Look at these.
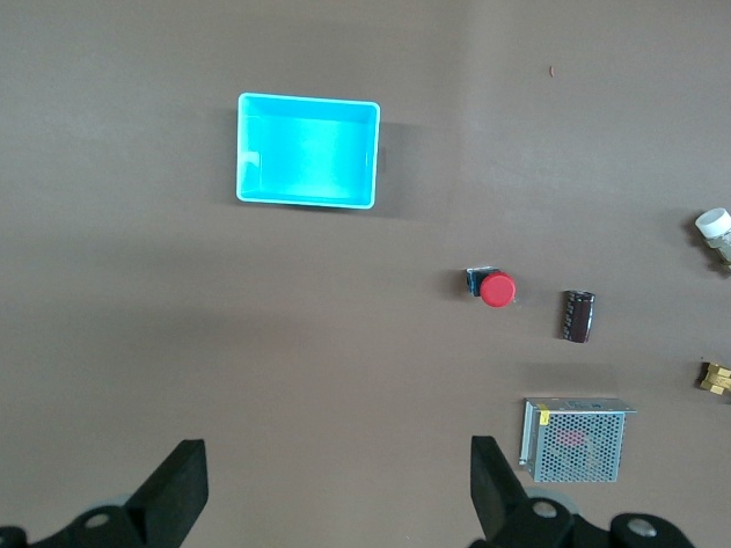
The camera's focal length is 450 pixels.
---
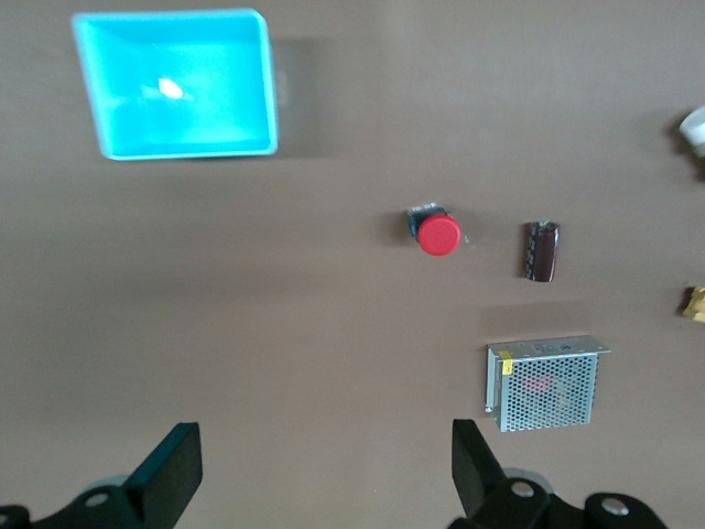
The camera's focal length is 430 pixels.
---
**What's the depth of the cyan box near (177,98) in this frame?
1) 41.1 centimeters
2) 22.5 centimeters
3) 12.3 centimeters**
1

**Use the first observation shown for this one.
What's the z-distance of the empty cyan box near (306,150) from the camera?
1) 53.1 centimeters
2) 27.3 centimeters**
1

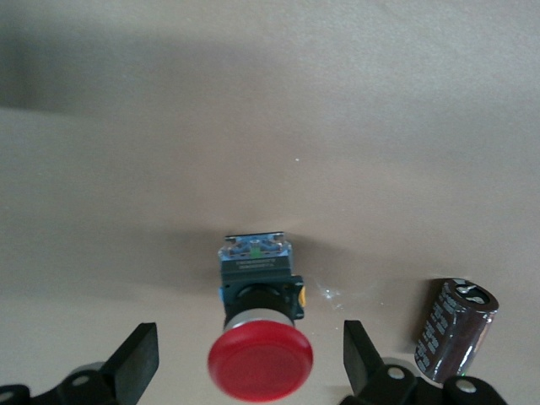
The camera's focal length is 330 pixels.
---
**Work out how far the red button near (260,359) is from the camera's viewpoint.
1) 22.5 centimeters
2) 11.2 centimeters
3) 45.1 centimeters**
2

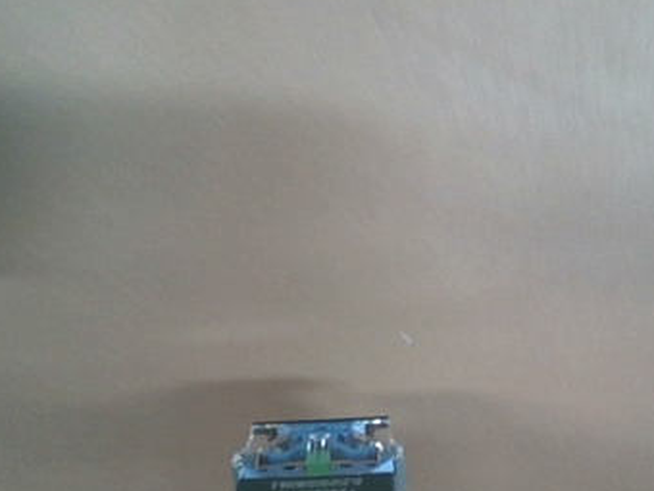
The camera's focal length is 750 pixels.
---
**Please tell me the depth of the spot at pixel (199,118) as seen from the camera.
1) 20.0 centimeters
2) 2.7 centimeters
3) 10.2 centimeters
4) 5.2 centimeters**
1

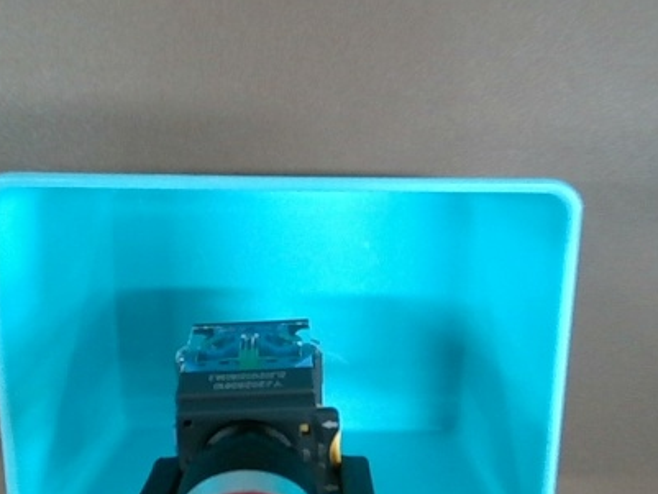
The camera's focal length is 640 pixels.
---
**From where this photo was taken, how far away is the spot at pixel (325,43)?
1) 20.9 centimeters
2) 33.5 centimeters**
1

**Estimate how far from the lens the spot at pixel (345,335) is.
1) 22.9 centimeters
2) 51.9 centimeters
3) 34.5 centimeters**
1

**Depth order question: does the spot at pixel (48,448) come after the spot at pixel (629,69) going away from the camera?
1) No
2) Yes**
1

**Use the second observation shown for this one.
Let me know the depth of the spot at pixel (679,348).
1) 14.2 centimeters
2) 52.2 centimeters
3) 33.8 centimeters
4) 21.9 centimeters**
2

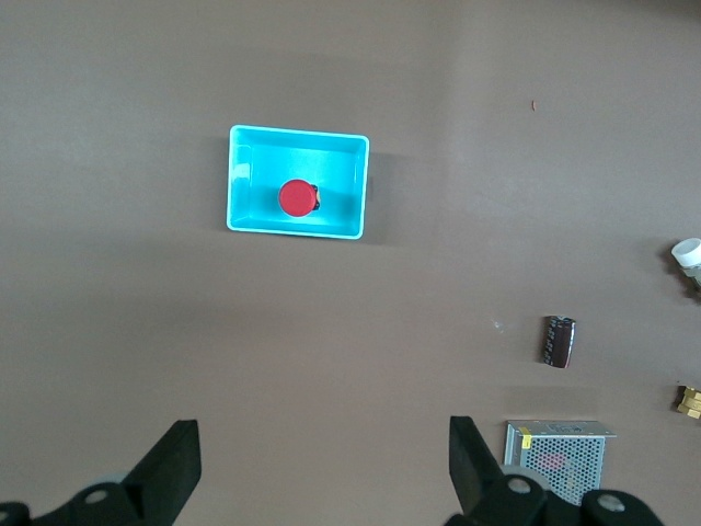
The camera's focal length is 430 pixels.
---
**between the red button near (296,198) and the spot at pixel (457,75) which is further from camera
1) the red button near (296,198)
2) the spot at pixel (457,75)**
2

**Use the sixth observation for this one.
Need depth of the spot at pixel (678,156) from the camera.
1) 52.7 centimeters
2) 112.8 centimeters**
1

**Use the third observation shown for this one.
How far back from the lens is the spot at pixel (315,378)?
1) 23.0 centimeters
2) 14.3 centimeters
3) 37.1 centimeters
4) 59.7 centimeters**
1

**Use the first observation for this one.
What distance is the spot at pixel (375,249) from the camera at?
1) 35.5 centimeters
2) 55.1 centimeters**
2

